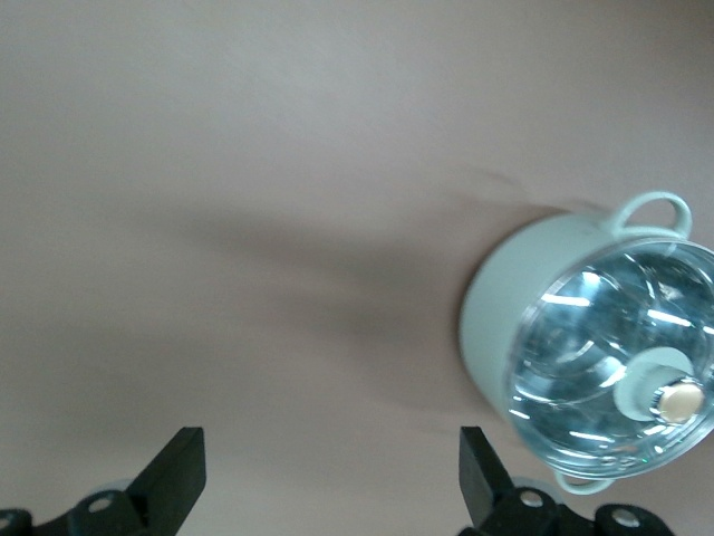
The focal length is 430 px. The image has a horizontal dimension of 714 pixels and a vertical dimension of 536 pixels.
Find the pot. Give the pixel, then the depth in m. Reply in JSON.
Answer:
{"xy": [491, 324], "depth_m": 0.412}

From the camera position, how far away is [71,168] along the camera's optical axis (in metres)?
0.410

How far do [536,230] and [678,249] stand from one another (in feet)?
0.395

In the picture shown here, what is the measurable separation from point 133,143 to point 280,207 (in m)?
0.150

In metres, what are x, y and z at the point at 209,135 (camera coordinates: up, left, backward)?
(0.133, 0.147, -0.418)

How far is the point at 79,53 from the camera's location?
385 mm

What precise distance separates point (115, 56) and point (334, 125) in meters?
0.207

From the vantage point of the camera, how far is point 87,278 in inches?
17.27

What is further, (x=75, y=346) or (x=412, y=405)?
(x=412, y=405)

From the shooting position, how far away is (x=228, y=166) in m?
0.428

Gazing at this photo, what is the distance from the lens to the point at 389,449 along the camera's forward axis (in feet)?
1.779

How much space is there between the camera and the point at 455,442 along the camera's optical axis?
0.553 m

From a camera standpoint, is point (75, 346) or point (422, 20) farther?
point (75, 346)

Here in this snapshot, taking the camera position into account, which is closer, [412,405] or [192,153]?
[192,153]

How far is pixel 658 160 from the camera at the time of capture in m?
0.484

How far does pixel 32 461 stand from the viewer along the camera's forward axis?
0.485 metres

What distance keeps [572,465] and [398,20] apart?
1.549 feet

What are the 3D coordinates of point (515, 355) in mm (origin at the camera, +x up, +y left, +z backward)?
(-72, -135, -376)
